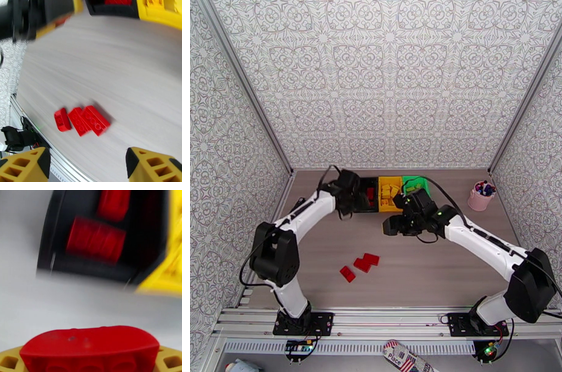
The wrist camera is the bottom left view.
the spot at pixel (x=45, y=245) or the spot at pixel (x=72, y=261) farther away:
the spot at pixel (x=72, y=261)
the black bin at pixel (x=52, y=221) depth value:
11.4 centimetres
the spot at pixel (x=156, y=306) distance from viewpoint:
25.5 centimetres
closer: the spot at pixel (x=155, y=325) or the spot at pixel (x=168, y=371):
the spot at pixel (x=168, y=371)
